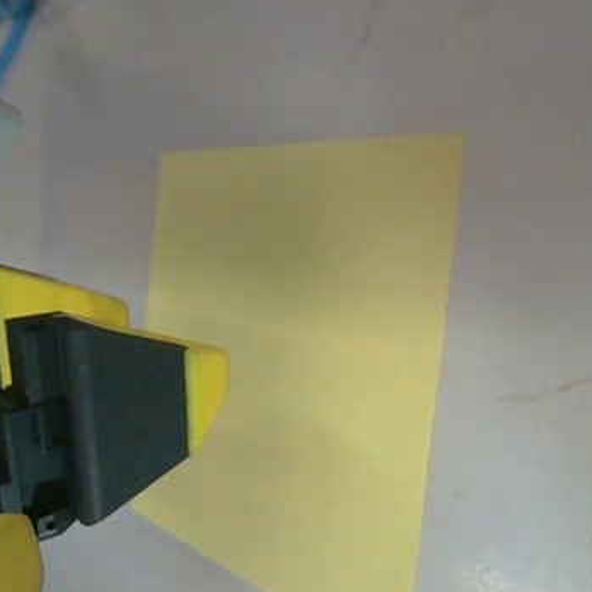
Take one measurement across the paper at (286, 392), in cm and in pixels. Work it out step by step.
Actual size: about 19.5 cm
Endpoints: (265, 591), (314, 143)
Size in the image = sqrt((314 - 265)^2 + (591 - 143)^2) = 451 px
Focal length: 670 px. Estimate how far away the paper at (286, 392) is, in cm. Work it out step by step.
Distance from the camera = focal length * actual size / size in the image = 670 * 19.5 / 451 = 29.0 cm
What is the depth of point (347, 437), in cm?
26.3
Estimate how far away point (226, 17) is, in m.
0.32
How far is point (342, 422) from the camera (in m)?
0.27
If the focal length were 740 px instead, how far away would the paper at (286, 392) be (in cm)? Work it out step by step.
Distance from the camera = focal length * actual size / size in the image = 740 * 19.5 / 451 = 32.0 cm
